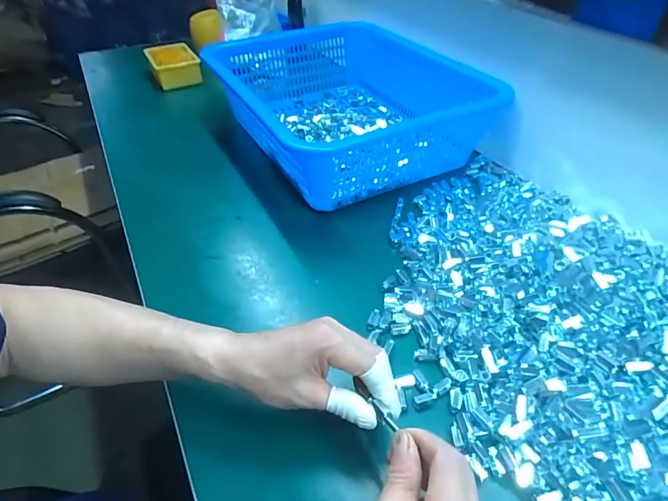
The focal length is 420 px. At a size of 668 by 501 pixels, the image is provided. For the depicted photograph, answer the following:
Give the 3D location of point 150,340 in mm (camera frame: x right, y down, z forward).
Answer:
(-150, 74, 345)

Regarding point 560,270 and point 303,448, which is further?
point 560,270

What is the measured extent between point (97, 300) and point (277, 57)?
2.139 feet

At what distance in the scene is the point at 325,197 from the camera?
1.914 ft

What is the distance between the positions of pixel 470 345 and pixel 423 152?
335 mm

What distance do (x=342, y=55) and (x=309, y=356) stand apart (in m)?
0.792

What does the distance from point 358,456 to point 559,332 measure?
0.721 feet

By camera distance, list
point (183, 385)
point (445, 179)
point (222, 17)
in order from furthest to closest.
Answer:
1. point (222, 17)
2. point (445, 179)
3. point (183, 385)

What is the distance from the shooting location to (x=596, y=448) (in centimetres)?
32.7

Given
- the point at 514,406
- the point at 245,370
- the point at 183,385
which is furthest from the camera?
the point at 183,385

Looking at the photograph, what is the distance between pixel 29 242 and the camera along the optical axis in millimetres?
1025

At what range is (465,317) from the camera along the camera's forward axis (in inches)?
17.15

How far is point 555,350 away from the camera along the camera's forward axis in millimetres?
387

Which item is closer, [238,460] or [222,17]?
[238,460]

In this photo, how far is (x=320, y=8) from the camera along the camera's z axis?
41.67 inches

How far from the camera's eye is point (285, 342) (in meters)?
0.331

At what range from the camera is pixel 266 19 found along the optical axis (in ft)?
3.424

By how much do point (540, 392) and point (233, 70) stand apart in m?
0.797

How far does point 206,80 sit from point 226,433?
0.817m

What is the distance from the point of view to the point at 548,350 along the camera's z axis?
389 millimetres

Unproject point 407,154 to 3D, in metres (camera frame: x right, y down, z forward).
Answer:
(0.107, -0.141, 0.620)

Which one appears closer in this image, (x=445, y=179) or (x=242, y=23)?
(x=445, y=179)

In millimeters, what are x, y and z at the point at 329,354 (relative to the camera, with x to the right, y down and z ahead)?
(-3, 79, 318)
